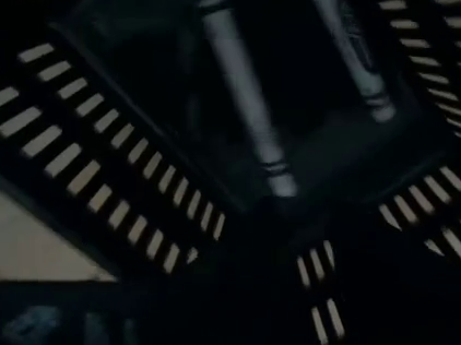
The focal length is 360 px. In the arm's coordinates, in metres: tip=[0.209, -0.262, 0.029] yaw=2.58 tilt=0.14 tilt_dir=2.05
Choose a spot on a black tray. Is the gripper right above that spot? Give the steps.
Black tray: pixel (86, 159)
Going straight down, the gripper lands at: (289, 167)
Offset right in the picture ≈ -0.064 m
Offset up in the picture ≈ 0.019 m
Picture right, in the arm's axes = (cos(yaw), sin(yaw)) = (cos(2.58), sin(2.58)) = (-0.846, 0.533)
Picture up, in the arm's axes = (-sin(yaw), cos(yaw)) = (-0.533, -0.846)
Move = offset right × picture right + offset up × picture up = -0.064 × (-0.846, 0.533) + 0.019 × (-0.533, -0.846) = (0.044, -0.050) m
Target = tip + move = (0.209, -0.262) + (0.044, -0.050) = (0.253, -0.312) m
Length of the move = √(0.044² + (-0.050)²) = 0.067 m
Lined up (within 0.02 m)? 0.067 ≥ 0.02, so no
